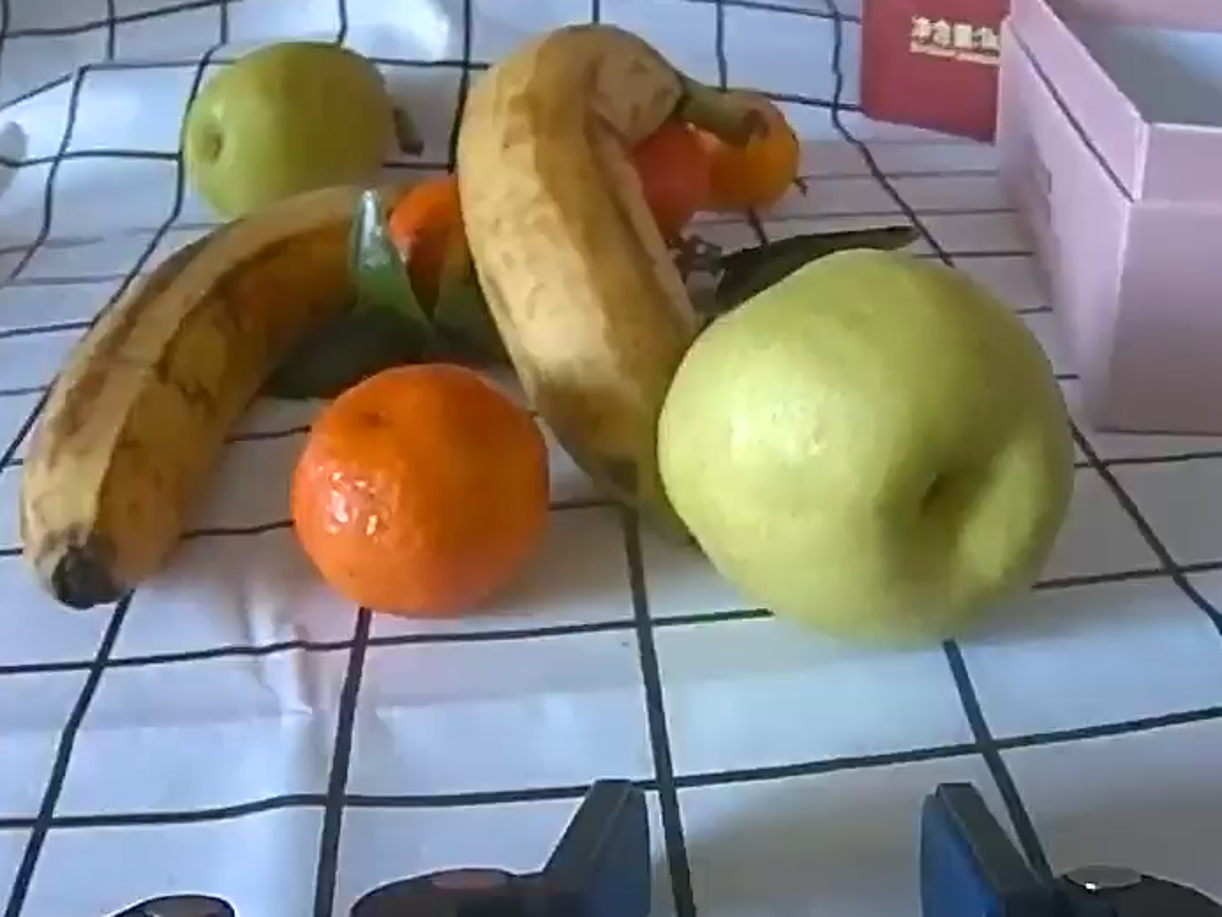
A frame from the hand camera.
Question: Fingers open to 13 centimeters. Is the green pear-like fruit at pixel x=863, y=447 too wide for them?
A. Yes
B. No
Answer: B.

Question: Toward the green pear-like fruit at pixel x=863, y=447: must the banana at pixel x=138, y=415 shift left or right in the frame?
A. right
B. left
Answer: A.

